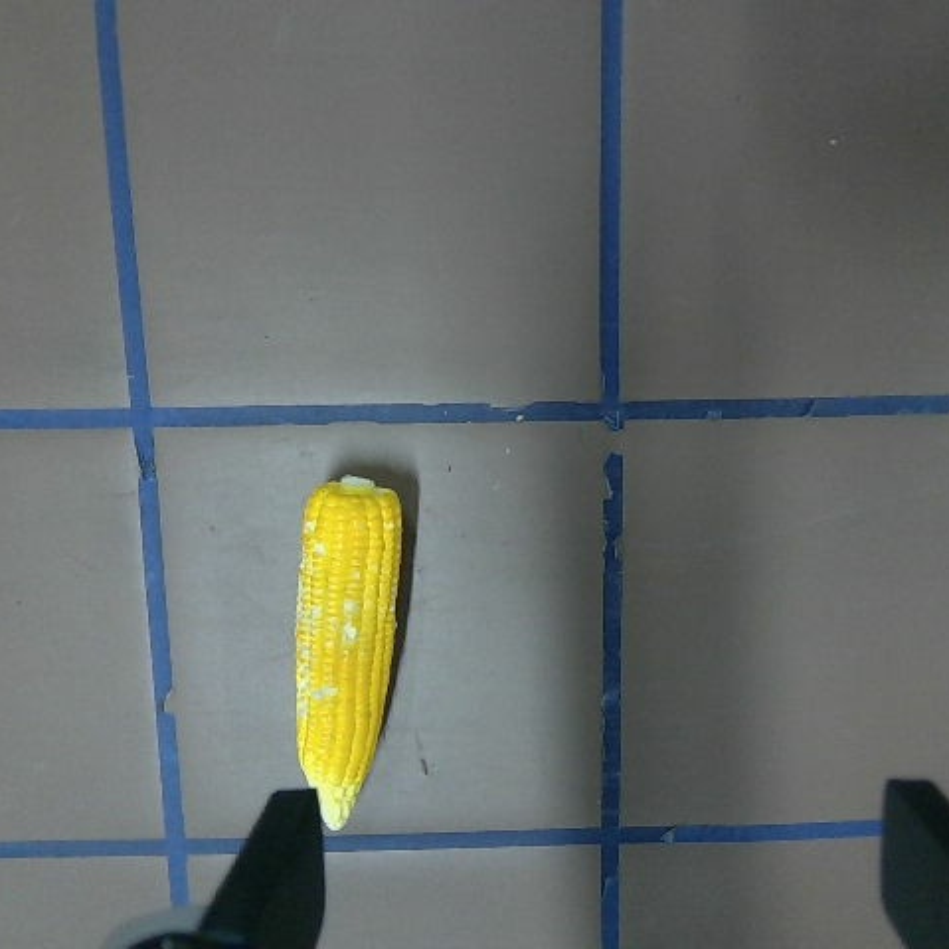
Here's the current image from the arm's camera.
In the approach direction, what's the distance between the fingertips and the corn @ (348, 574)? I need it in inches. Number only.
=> 10.6
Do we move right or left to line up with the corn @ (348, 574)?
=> left
